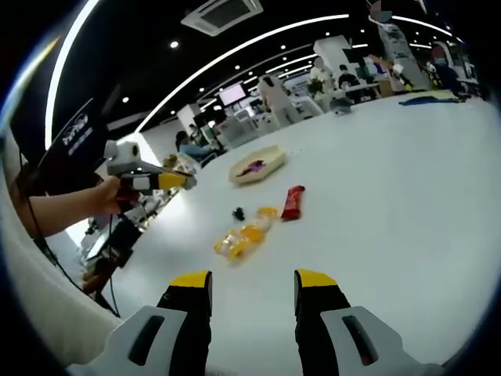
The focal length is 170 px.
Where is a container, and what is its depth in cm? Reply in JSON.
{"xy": [274, 160], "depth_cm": 46.6}
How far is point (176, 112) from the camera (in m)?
4.967
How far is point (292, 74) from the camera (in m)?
4.624
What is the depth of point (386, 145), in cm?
29.9
